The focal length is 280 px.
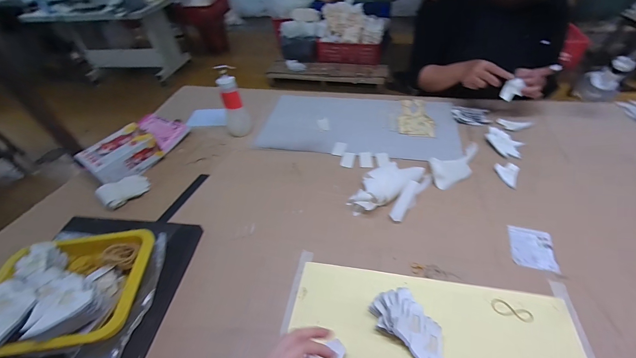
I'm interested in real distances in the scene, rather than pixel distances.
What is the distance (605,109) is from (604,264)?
57.7 cm

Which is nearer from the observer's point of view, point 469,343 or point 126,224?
point 469,343

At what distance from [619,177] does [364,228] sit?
591 mm

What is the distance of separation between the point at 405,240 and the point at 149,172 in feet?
2.071

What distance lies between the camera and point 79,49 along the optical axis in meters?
2.137

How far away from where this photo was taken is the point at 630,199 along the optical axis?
57.6cm

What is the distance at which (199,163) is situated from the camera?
754 millimetres

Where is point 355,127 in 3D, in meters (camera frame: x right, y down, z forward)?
(0.109, -0.147, 0.814)

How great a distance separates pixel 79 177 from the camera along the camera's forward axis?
30.22 inches

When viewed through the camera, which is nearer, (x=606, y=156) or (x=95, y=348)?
(x=95, y=348)

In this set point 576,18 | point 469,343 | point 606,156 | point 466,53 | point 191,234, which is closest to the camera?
point 469,343

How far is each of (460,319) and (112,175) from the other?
0.778 meters

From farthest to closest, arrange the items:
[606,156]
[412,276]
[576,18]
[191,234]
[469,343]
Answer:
[576,18]
[606,156]
[191,234]
[412,276]
[469,343]

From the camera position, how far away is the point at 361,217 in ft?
1.995

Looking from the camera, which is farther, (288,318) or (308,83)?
(308,83)

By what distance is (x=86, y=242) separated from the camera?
1.818ft

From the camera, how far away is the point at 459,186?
643 mm

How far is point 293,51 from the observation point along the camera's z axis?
2408 mm

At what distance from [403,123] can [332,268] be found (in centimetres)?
49.0

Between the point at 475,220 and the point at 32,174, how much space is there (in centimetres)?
204.5

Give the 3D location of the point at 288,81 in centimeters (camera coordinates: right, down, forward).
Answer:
(-24.2, -82.6, 240.9)

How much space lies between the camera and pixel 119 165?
27.02 inches

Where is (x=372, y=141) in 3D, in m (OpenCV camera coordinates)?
(0.151, -0.102, 0.778)
